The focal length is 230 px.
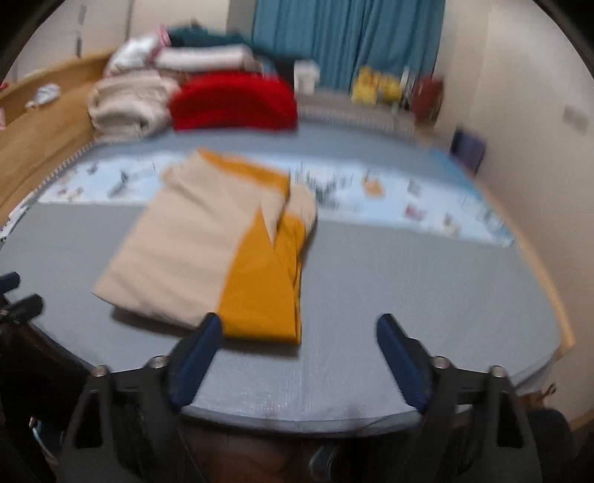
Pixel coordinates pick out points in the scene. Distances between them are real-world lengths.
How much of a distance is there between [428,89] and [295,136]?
42.40 inches

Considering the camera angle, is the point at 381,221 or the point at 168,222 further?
the point at 381,221

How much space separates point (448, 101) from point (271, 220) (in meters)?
1.591

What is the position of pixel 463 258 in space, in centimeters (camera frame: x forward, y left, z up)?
(49.5, -44.3, -1.7)

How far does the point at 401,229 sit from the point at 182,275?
49.3cm

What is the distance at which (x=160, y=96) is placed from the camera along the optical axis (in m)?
0.775

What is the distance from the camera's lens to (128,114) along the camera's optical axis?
2.467 ft

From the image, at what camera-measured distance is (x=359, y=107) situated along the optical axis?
126.4 centimetres

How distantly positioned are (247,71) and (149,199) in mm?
808

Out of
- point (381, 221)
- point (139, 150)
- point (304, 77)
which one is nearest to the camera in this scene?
point (381, 221)

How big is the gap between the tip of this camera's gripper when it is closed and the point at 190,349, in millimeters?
68

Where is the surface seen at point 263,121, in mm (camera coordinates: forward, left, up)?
(900, 156, 584)

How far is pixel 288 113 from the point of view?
893 millimetres

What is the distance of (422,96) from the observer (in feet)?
3.689

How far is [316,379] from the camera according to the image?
0.267 metres

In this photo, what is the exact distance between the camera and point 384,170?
79.8 centimetres

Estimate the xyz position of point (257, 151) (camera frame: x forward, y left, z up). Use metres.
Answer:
(0.777, 0.151, 0.370)

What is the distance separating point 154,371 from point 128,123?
4.297 feet

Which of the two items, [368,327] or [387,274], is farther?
[387,274]

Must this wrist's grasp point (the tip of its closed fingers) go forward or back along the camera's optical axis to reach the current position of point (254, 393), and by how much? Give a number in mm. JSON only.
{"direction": "forward", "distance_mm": 113}

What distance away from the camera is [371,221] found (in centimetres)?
54.0

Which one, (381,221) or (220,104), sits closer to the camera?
(381,221)

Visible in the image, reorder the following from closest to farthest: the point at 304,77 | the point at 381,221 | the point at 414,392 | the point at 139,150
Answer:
the point at 414,392, the point at 381,221, the point at 139,150, the point at 304,77

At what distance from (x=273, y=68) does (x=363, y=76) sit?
0.681 m

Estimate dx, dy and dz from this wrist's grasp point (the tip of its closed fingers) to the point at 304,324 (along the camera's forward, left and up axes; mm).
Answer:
(195, -8, -70)

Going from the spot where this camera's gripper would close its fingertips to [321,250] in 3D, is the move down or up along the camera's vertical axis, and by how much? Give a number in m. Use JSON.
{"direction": "up", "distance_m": 0.038}

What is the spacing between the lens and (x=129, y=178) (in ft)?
1.913
